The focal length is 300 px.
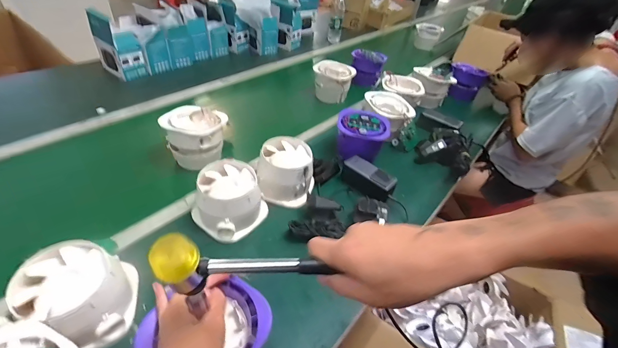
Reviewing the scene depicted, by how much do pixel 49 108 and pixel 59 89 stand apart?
0.085m

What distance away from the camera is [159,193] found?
75.5 centimetres

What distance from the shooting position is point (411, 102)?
926mm

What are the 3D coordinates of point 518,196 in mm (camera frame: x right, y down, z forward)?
(798, 84, 1142)

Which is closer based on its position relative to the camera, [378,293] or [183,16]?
[378,293]

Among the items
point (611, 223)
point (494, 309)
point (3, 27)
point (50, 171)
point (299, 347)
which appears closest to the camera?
point (611, 223)

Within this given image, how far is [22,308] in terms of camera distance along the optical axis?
0.400 metres

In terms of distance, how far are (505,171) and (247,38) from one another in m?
1.164

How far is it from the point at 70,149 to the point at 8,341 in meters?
0.456

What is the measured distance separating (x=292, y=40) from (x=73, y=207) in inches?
41.84

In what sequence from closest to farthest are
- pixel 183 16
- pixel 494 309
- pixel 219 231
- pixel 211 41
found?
pixel 219 231, pixel 494 309, pixel 183 16, pixel 211 41

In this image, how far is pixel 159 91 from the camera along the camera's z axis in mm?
1333

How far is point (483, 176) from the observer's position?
114.7 cm

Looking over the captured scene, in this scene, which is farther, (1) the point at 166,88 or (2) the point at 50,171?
(1) the point at 166,88

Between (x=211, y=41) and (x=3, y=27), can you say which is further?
(x=3, y=27)

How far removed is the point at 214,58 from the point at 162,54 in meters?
0.231

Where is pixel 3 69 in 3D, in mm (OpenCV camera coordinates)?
(-1411, -482, 1384)

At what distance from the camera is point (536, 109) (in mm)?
1014

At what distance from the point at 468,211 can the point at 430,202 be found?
0.548m

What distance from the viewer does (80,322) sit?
394mm

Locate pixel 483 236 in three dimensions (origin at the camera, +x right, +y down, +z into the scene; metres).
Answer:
(0.140, 0.050, 0.240)

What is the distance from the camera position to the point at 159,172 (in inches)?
29.33

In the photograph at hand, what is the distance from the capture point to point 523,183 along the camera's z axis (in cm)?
112.7
